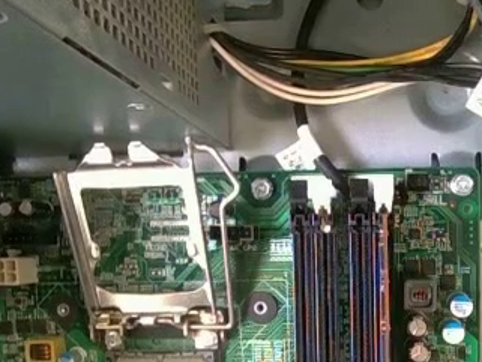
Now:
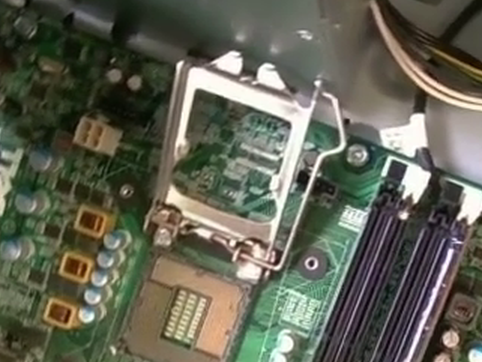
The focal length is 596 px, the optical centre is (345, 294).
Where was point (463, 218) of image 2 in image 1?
[380, 208]
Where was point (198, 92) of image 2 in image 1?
[87, 191]
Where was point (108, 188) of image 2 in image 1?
[46, 313]
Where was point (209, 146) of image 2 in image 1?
[121, 237]
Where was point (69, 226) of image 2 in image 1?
out of view
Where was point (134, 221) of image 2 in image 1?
[82, 335]
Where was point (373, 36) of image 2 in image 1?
[231, 71]
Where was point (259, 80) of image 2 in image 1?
[132, 159]
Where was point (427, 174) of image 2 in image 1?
[330, 181]
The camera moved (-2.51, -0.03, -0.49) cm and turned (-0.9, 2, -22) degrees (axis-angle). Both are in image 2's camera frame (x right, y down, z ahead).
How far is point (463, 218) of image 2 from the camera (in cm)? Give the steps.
Match in image 1: (380, 208)
Lens distortion: small
Without the rotation = (380, 208) rotated by (0.9, -2, 22) degrees = (391, 214)
Parallax in x = 391 − 463 = -72 px
Pixels from centre = 391 − 345 = 46 px
Depth = (focal length × move right − pixels from centre × move ahead) / parallax = (596 × (-2.51) − 46 × (-0.49)) / (-72) = (-1495.96 − (-22.54)) / (-72) = -1473.42 / (-72) = 20.5 cm
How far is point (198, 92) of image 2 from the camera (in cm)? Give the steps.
Match in image 1: (87, 191)
Lens distortion: small
Without the rotation = (87, 191) rotated by (0.9, -2, 22) degrees = (122, 85)
Parallax in x = 122 − 198 = -76 px
Pixels from centre = 122 − 345 = -223 px
Depth = (focal length × move right − pixels from centre × move ahead) / parallax = (596 × (-2.51) − (-223) × (-0.49)) / (-76) = (-1495.96 − 109.27) / (-76) = -1605.23 / (-76) = 21.1 cm
